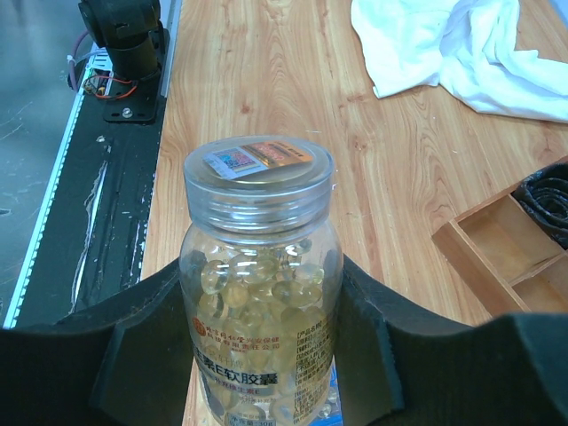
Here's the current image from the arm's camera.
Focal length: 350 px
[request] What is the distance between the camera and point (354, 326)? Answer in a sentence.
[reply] From the lens, point (354, 326) is about 9.1 cm away.
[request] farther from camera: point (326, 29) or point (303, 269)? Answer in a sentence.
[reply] Between point (326, 29) and point (303, 269), the one lying at greater depth is point (326, 29).
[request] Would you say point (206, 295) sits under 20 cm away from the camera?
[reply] Yes
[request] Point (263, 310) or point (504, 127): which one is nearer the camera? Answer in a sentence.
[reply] Between point (504, 127) and point (263, 310), the nearer to the camera turns out to be point (263, 310).
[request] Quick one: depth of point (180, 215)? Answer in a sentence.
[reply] The distance from the camera to point (180, 215) is 41.6 cm.
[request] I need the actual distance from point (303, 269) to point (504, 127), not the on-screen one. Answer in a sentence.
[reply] Between point (303, 269) and point (504, 127), the distance is 55.3 cm.
